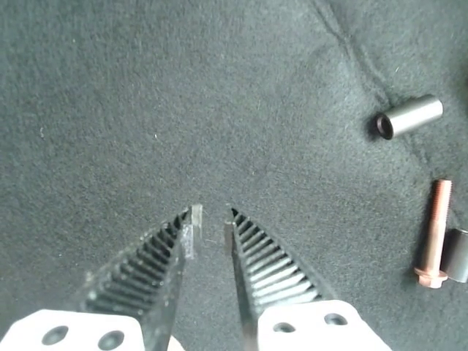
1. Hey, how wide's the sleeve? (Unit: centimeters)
Just about 1.6 centimeters.
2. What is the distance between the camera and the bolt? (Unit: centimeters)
Depth: 21.1 centimeters.
